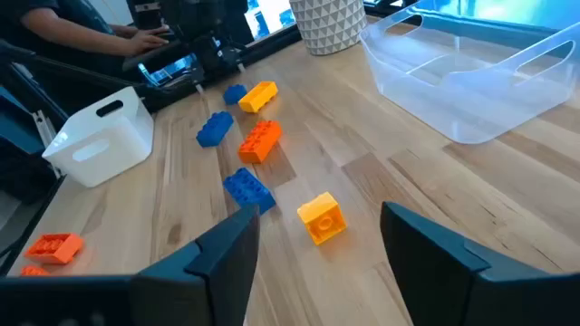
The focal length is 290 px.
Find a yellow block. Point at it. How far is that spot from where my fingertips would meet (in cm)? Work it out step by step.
Where the fingertips would meet: pixel (323, 212), depth ~ 10.9 cm
Yellow block: pixel (323, 217), depth ~ 24.3 cm
Ahead = object depth - fingertip depth = 24.3 - 10.9 = 13.4 cm
Right of the fingertips ~ 1.3 cm
Down from the fingertips ~ 2.7 cm
Total distance = sqrt(ahead**2 + right**2 + down**2) = sqrt(13.4**2 + 1.3**2 + 2.7**2) = 13.7 cm
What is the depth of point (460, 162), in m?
0.271
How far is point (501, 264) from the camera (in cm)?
6.1
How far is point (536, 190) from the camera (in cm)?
22.5
